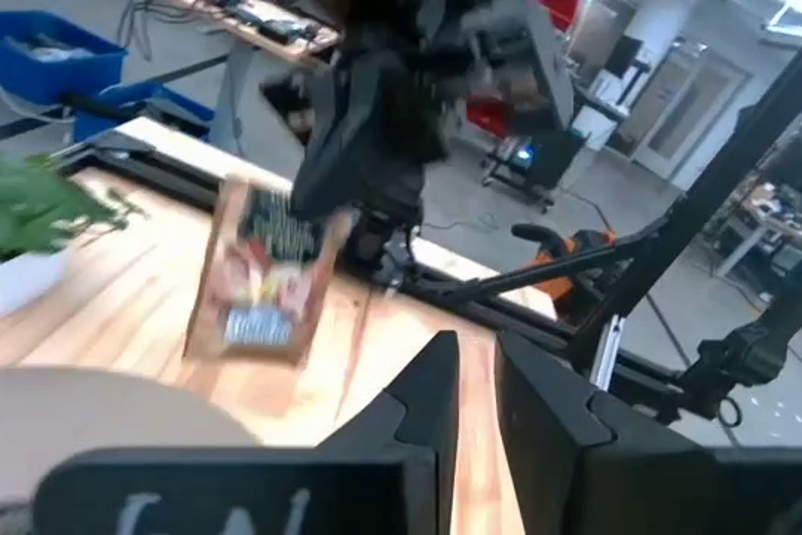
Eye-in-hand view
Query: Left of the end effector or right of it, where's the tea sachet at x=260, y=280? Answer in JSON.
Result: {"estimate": "left"}
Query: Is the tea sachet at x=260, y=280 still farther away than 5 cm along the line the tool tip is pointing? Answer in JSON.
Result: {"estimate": true}
